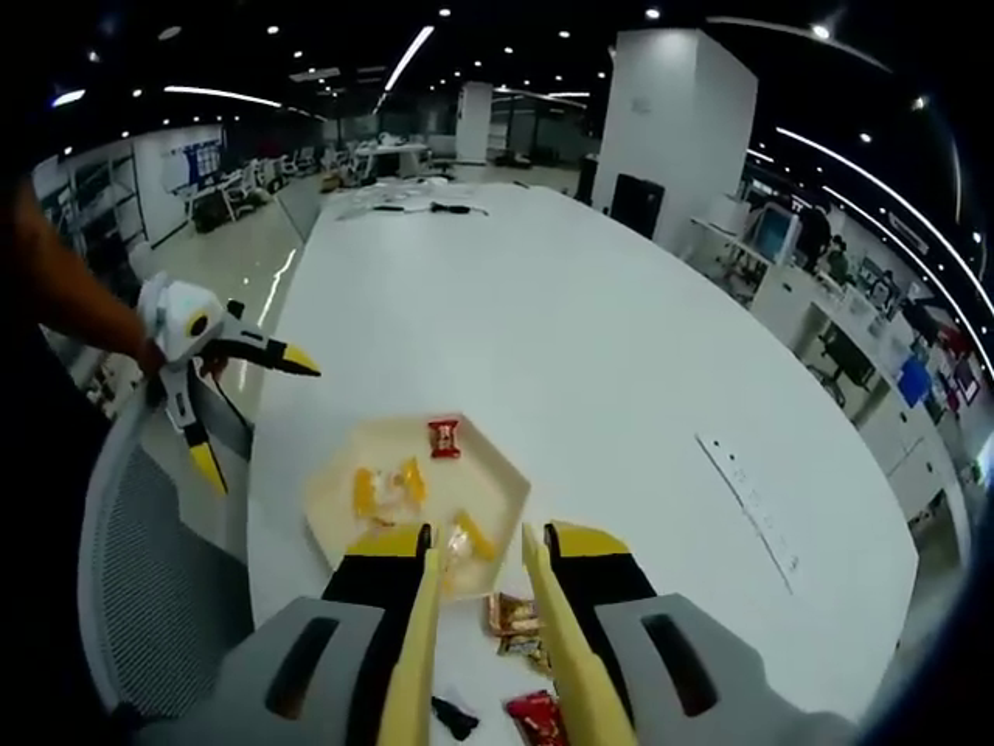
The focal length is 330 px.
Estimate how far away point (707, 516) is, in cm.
31.1
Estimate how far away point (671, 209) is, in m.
2.141
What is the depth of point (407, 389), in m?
0.426
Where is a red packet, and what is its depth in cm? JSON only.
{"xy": [443, 428], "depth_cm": 35.0}
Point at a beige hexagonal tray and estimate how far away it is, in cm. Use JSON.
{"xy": [482, 482], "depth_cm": 32.9}
